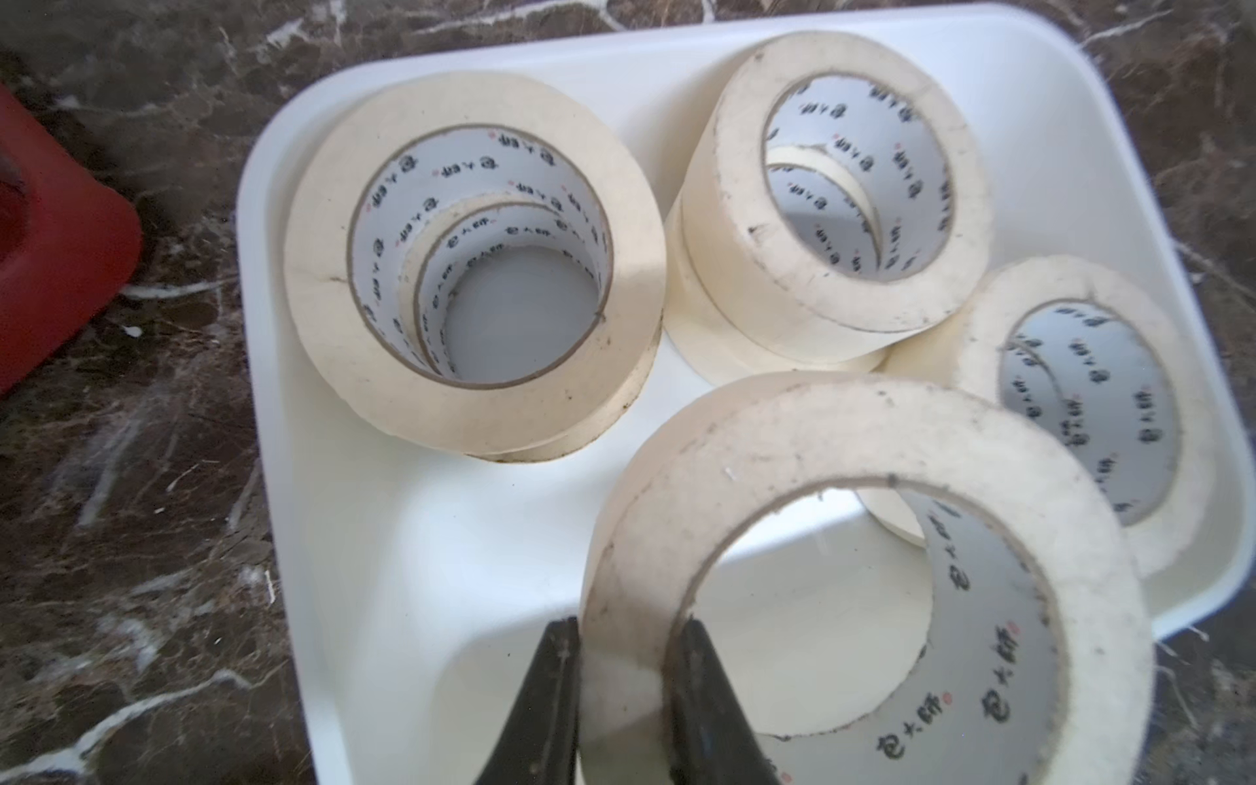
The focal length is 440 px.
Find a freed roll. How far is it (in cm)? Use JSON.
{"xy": [835, 191], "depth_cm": 21.4}
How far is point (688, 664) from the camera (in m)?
0.079
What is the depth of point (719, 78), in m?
0.189
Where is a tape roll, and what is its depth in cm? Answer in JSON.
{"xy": [468, 167], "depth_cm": 16.0}
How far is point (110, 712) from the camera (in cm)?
16.9
